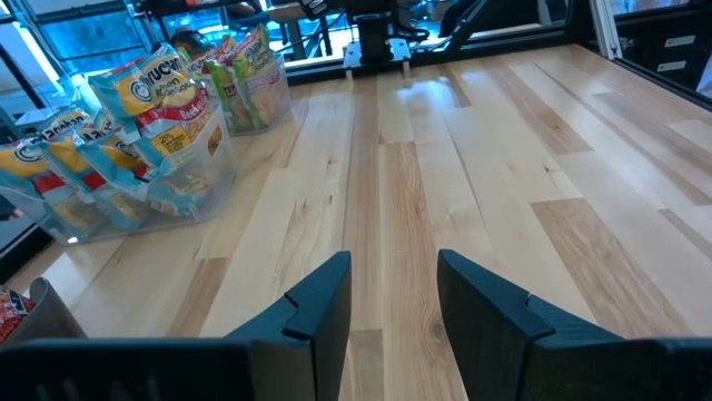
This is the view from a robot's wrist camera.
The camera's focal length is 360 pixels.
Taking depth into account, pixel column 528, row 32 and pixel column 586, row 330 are 0.79m apart.
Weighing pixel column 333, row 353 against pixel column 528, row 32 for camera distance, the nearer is pixel column 333, row 353.
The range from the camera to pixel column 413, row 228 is 0.31m.
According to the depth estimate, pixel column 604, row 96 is 0.46m from the camera.
